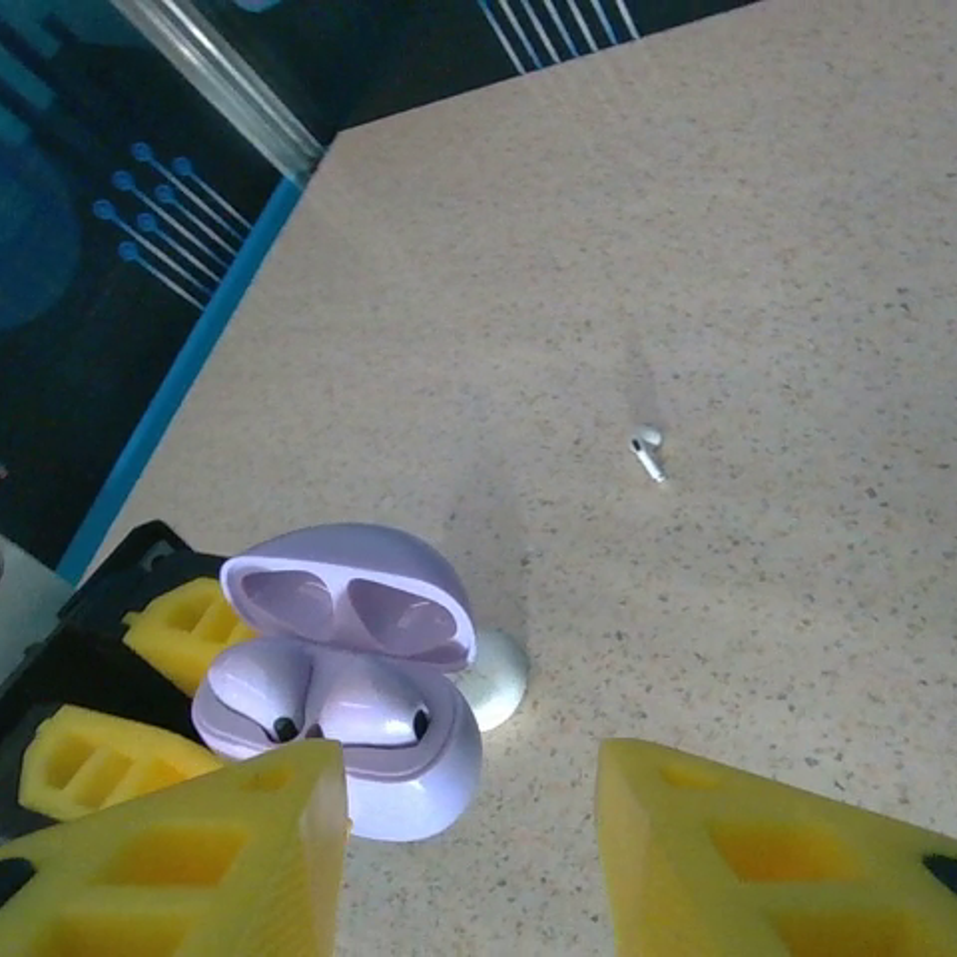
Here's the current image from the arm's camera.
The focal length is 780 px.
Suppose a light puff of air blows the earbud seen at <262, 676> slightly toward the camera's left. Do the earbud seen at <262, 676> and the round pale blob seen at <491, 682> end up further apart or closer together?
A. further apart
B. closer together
A.
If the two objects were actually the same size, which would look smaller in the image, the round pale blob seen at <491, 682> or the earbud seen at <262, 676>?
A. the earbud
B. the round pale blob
B.
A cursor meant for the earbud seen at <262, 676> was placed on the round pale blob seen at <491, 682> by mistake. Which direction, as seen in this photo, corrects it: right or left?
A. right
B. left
B.
